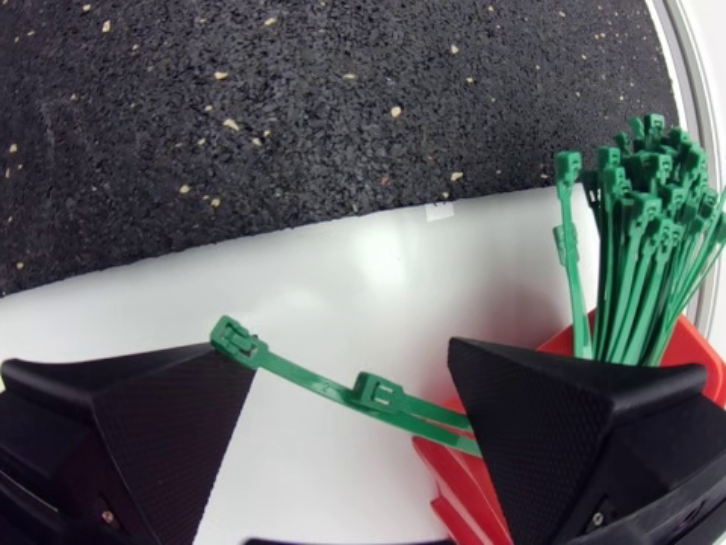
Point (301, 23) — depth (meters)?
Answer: Around 0.108 meters.
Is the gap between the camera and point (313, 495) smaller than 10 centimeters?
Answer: No.
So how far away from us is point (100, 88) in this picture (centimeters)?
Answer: Around 8.9 centimeters.
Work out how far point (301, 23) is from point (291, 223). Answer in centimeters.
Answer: Around 8.2 centimeters.
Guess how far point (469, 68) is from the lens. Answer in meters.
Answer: Around 0.133 meters.
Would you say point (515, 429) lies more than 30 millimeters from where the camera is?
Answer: Yes.
